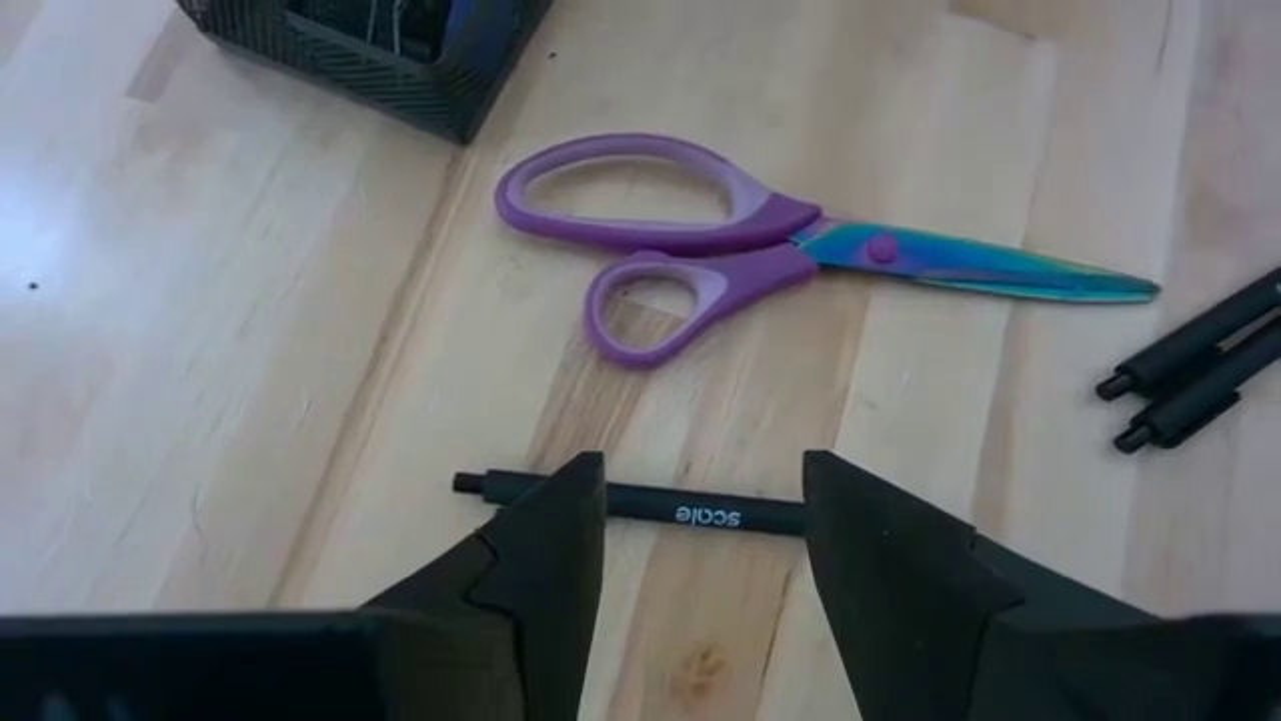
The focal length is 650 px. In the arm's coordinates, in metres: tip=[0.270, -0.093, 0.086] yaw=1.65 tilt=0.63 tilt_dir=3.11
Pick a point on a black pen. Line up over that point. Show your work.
Black pen: pixel (641, 507)
Where the gripper would land: (655, 512)
Offset right in the image ~ -0.005 m
Offset up in the image ~ 0.001 m
Image right, in the arm's axes = (cos(yaw), sin(yaw)) = (cos(1.65), sin(1.65)) = (-0.079, 0.997)
Image up, in the arm's axes = (-sin(yaw), cos(yaw)) = (-0.997, -0.079)
Move = offset right * image right + offset up * image up = -0.005 * (-0.079, 0.997) + 0.001 * (-0.997, -0.079) = (-0.001, -0.005) m
New position = tip + move = (0.270, -0.093) + (-0.001, -0.005) = (0.269, -0.098) m
Distance to move = sqrt((-0.001)**2 + (-0.005)**2) = 0.005 m
Lined up before the move (within 0.02 m)? 0.005 < 0.02, so yes
